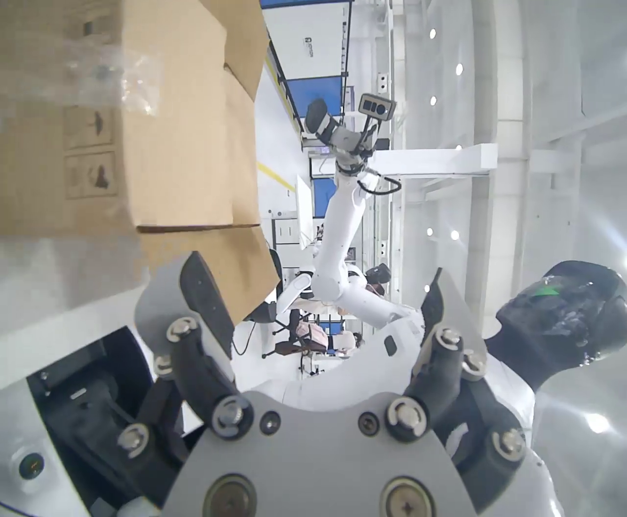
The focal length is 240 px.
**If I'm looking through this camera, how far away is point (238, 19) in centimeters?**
Measured from the camera, point (238, 19) is 32cm away.

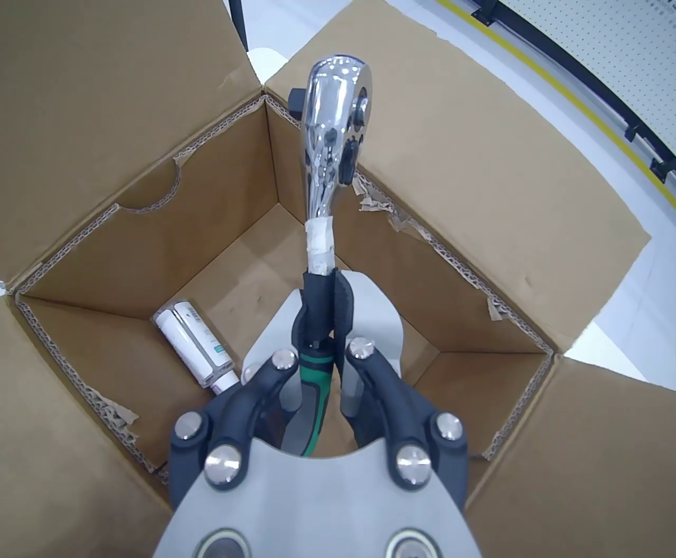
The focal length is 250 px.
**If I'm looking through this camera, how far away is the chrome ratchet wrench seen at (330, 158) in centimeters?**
Measured from the camera, the chrome ratchet wrench seen at (330, 158) is 10cm away.

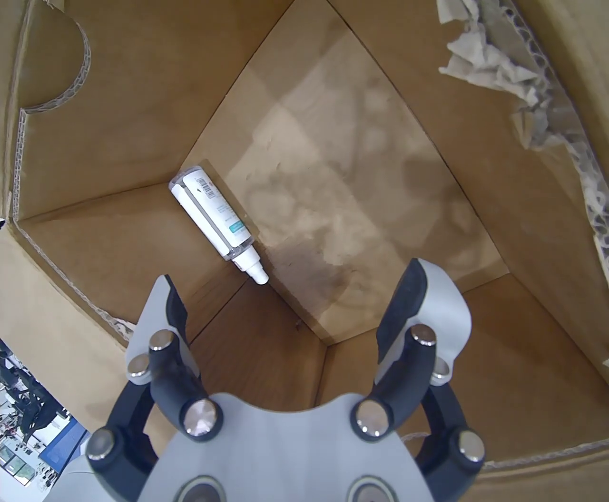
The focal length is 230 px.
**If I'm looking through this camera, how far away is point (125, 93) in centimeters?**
Measured from the camera, point (125, 93) is 12cm away.

